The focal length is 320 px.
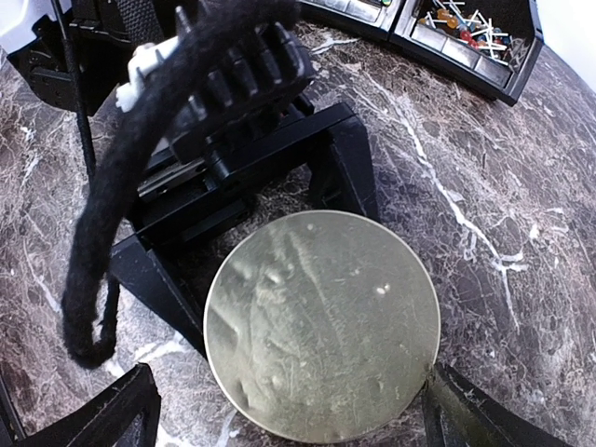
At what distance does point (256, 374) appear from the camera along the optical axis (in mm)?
95

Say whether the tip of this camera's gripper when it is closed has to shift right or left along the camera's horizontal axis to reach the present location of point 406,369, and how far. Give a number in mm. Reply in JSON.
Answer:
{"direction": "right", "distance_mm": 39}

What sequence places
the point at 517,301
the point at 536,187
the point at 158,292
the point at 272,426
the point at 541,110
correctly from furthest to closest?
1. the point at 541,110
2. the point at 536,187
3. the point at 517,301
4. the point at 158,292
5. the point at 272,426

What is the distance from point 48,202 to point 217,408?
187 mm

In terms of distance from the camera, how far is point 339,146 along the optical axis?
135mm

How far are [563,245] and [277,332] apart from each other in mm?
242

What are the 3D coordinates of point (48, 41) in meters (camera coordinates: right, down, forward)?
(-0.135, -0.103, 0.123)

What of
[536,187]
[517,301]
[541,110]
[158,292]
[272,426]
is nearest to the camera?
[272,426]

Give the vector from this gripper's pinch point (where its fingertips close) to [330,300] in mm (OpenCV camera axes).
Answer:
(13, -26, 11)

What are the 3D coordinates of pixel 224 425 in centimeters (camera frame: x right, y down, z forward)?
(-3.4, 10.7, 14.5)

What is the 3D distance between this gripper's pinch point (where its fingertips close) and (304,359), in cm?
1.0

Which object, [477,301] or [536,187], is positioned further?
[536,187]

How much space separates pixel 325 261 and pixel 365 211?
1.53 inches

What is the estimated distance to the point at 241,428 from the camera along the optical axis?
14.5cm

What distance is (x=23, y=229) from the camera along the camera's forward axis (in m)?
0.183

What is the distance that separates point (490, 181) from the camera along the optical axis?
8.20 inches

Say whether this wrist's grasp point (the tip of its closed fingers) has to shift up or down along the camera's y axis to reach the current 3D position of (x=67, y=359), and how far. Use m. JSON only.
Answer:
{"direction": "down", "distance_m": 0.032}

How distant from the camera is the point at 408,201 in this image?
0.199m

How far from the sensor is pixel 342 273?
10.8cm

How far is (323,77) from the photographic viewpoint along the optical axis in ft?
0.790

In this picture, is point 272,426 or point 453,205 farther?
point 453,205

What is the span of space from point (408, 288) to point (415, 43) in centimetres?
21.6

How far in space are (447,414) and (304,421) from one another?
0.149 ft

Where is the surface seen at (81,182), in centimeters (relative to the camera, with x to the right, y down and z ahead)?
(-15.2, -3.1, 19.9)

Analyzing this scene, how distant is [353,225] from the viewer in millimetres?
114

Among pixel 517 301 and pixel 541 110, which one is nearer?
pixel 517 301

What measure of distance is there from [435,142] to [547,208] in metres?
0.113
